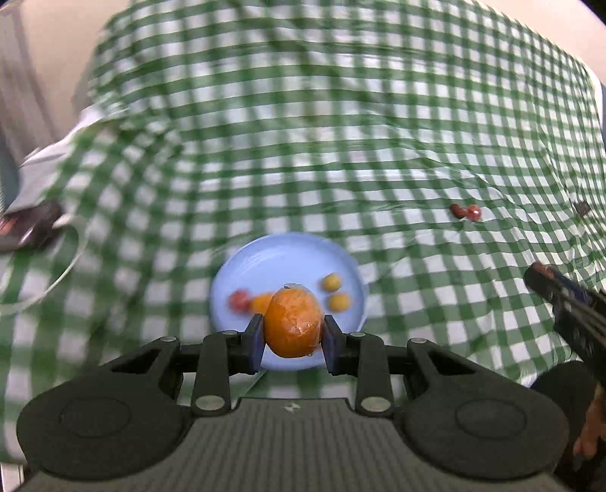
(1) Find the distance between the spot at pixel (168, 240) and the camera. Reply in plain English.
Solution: About 42.4 cm.
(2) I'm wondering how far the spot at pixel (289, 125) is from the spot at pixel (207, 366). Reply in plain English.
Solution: The distance is about 56.8 cm.
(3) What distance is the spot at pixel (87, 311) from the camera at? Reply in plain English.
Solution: That's 25.3 cm.
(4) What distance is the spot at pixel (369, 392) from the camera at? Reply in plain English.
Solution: The depth is 6.4 cm.
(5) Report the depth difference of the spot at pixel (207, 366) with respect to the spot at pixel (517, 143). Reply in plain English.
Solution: -48.1 cm.
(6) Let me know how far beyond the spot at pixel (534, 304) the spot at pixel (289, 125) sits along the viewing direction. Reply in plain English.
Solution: The spot at pixel (289, 125) is 20.1 cm farther back.
